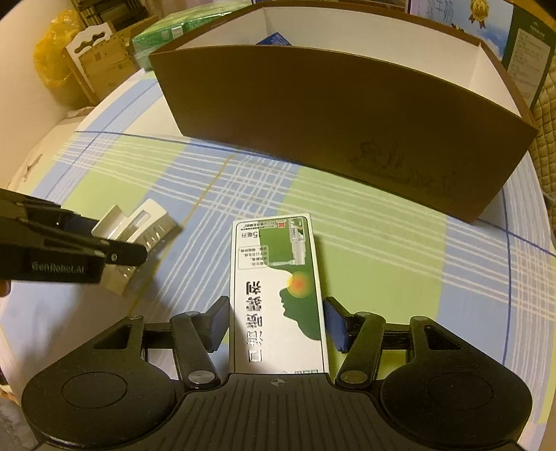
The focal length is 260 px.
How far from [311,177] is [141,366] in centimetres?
21.1

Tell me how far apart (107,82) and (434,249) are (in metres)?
1.402

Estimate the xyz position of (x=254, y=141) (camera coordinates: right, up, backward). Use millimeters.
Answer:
(-23, 98, -243)

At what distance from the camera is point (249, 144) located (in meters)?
0.250

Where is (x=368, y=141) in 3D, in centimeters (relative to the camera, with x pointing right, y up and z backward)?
(7.0, 7.6, -18.1)

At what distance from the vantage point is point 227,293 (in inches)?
7.41

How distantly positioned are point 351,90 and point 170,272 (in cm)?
19.6

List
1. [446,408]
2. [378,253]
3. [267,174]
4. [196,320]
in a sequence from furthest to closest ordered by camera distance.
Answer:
[267,174] → [378,253] → [196,320] → [446,408]

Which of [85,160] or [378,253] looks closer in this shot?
[378,253]

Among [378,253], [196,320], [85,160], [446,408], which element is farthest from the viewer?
[85,160]

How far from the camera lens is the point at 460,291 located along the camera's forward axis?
0.540 ft

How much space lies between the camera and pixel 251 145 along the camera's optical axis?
0.824 feet

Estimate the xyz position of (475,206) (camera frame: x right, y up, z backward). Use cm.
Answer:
(16.7, 2.8, -17.2)

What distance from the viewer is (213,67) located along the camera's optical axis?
18.0 centimetres

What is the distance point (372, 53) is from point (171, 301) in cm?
40.8

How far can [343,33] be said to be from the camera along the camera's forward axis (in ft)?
0.931

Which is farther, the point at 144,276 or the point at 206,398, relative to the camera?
the point at 144,276

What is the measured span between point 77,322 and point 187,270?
0.433 ft

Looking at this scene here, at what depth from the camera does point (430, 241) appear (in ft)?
0.618

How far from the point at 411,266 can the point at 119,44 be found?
1256mm

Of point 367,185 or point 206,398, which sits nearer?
point 206,398

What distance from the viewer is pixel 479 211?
173mm

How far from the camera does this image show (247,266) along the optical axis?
0.141 meters
